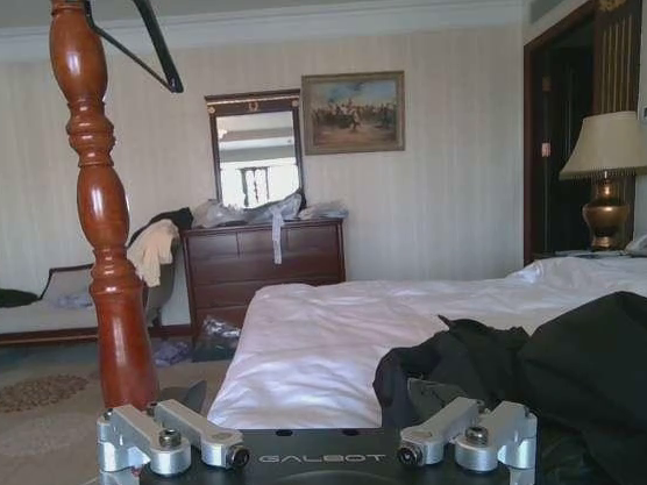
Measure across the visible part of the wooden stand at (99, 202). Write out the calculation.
Actual span ≈ 7.3 cm
Endpoints: (78, 206), (124, 199)
Span in the image = √((124 - 78)² + (206 - 199)²) = 47 px
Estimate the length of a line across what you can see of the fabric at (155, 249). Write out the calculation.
Actual span ≈ 28.1 cm
Endpoints: (139, 237), (171, 262)
Span in the image = √((171 - 139)² + (262 - 237)²) = 41 px
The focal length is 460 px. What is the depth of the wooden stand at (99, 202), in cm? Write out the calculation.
Depth = focal length × actual span / span in the image = 460 × 7.3 / 47 = 71.4 cm
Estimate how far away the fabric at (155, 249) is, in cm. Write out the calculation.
Depth = focal length × actual span / span in the image = 460 × 28.1 / 41 = 315.3 cm
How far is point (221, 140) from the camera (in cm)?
364.5
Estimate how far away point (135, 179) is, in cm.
374.0
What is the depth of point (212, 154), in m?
3.701
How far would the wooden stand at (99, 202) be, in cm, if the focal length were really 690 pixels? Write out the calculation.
Depth = focal length × actual span / span in the image = 690 × 7.3 / 47 = 107.2 cm
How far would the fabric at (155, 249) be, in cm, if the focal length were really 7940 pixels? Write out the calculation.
Depth = focal length × actual span / span in the image = 7940 × 28.1 / 41 = 5441.8 cm
